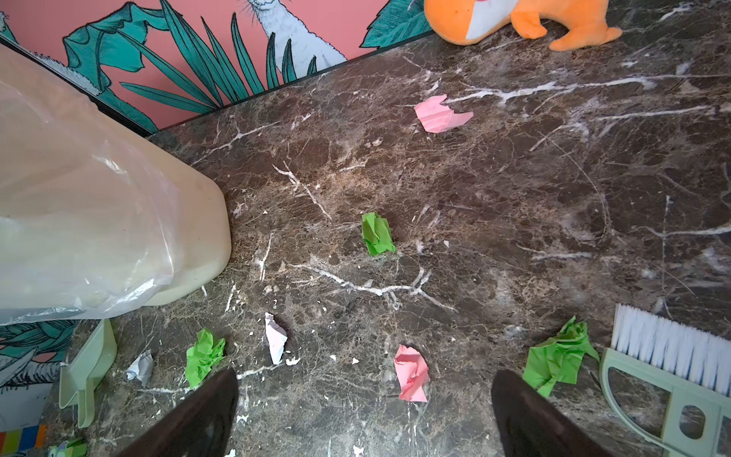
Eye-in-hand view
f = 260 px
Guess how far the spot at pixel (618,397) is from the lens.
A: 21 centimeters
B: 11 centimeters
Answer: A
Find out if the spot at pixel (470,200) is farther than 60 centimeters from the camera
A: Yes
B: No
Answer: B
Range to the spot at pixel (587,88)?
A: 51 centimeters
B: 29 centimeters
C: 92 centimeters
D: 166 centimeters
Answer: B
